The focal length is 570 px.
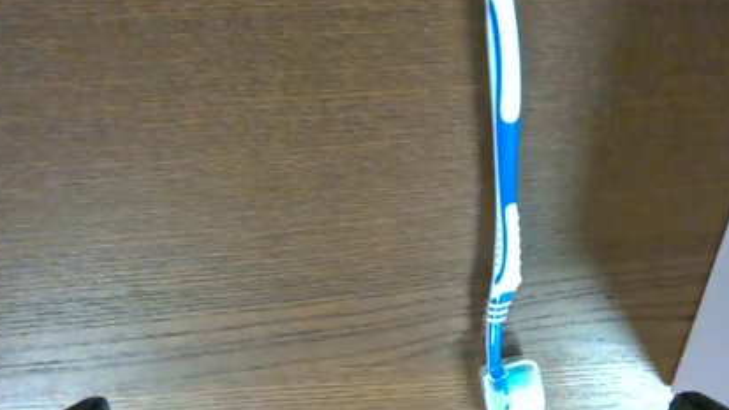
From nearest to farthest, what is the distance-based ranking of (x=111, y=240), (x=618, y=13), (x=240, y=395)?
1. (x=618, y=13)
2. (x=111, y=240)
3. (x=240, y=395)

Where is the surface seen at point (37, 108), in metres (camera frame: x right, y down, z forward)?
(-0.115, -0.034, 0.209)

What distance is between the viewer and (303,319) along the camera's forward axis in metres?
0.238

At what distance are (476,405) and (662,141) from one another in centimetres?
13.9

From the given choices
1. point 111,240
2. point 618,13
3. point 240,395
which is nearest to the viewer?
point 618,13

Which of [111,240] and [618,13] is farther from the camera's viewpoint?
[111,240]

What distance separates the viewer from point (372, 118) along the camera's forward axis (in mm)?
212

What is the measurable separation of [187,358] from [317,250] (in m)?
0.075

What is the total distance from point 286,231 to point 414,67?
7.9cm

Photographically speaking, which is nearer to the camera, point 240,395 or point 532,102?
point 532,102

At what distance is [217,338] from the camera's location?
24.1 cm

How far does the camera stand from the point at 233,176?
21.8 cm

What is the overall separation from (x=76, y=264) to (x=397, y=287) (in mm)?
126

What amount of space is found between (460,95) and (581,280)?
9.5cm

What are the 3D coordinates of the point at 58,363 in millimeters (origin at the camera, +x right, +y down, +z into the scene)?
(-128, 66, 243)

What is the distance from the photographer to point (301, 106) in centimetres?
21.0

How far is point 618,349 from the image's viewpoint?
0.246 metres

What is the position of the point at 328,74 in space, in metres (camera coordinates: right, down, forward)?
(-0.013, -0.046, 0.206)

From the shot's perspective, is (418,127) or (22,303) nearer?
(418,127)

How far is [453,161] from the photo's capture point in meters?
0.217

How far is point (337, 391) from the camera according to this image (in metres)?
0.250

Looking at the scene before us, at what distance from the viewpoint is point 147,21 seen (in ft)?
0.658

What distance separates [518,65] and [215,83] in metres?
0.106
